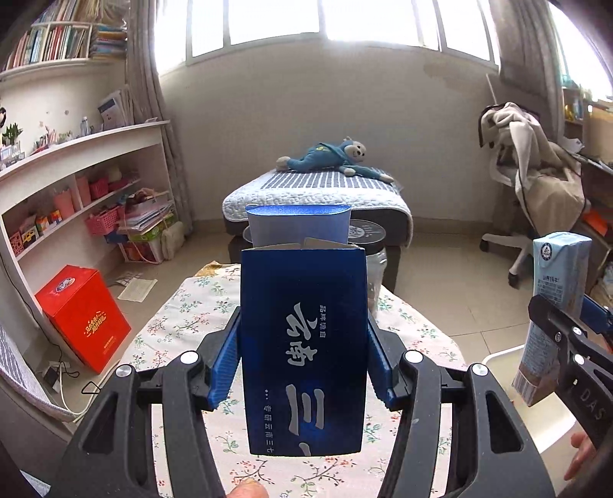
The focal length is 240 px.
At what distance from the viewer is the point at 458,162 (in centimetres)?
101.7

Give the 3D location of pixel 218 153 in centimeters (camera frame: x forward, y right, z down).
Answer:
(116.8, -46.0, -55.5)

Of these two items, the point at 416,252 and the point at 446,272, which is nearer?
the point at 446,272

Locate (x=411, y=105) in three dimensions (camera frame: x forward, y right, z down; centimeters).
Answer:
(91.6, 54.7, -74.3)

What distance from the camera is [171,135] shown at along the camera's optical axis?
106.1 cm

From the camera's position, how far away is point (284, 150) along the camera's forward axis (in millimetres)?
1133

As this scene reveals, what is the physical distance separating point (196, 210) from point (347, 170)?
0.990 metres

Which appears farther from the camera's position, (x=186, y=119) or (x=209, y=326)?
(x=186, y=119)

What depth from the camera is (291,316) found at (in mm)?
97

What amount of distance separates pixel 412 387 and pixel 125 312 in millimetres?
1126

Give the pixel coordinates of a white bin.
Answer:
[544, 414]

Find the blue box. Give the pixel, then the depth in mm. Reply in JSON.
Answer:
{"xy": [302, 344], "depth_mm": 94}

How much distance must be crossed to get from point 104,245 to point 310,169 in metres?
1.268

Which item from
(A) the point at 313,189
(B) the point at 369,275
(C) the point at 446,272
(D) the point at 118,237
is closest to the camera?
(B) the point at 369,275

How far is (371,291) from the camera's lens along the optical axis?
38.4cm

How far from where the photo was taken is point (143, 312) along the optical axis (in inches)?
32.08

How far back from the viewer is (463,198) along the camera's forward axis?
1.114 m

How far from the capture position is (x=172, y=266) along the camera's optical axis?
3.660ft

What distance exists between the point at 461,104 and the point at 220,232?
5.241ft
